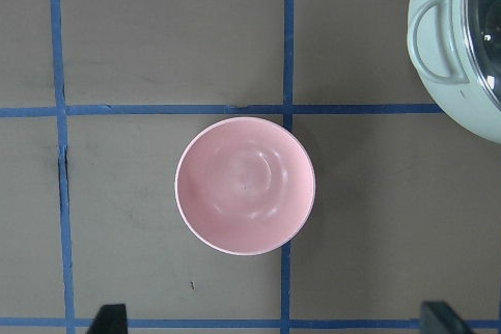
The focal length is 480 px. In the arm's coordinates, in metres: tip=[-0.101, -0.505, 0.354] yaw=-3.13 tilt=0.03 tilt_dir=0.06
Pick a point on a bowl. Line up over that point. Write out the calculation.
Bowl: at (245, 178)
Spot straight below the gripper: (254, 161)
Gap right in the picture ≈ -0.010 m
Gap up in the picture ≈ -0.019 m
Picture right, in the arm's axes = (cos(yaw), sin(yaw)) = (cos(-3.13), sin(-3.13)) = (-1.000, -0.012)
Picture up, in the arm's axes = (-sin(yaw), cos(yaw)) = (0.012, -1.000)
Move = gap right × picture right + gap up × picture up = -0.010 × (-1.000, -0.012) + (-0.019) × (0.012, -1.000) = (0.010, 0.019) m
Target = tip + move = (-0.101, -0.505) + (0.010, 0.019) = (-0.091, -0.486) m
Distance to move = √(0.010² + 0.019²) = 0.021 m
Lined up to begin with (within 0.02 m)? 0.021 ≥ 0.02, so no
